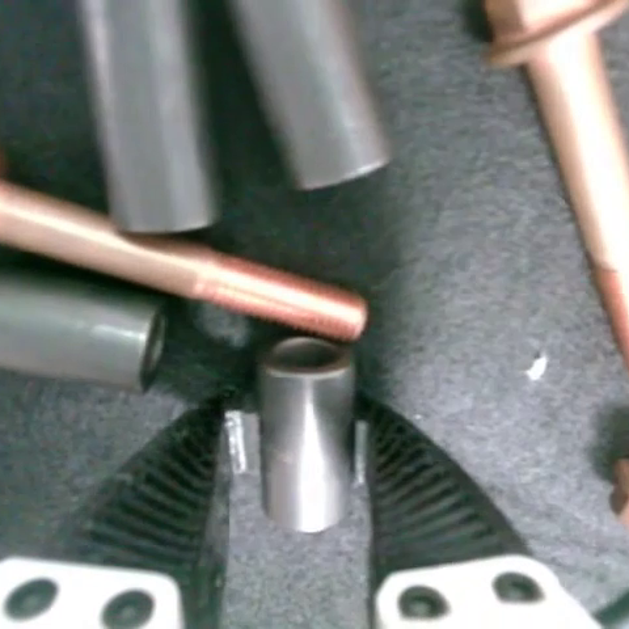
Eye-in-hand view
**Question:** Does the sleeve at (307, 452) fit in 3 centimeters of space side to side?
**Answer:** yes

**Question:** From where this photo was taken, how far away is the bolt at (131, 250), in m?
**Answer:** 0.119 meters from the camera.

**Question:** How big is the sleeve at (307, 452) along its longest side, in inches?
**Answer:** 1.6 inches or so.

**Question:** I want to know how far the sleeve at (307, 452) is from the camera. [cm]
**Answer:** I'd say 11.8 centimeters.

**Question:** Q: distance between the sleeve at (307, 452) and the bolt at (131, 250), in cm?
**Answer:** Looks like 5.3 centimeters.

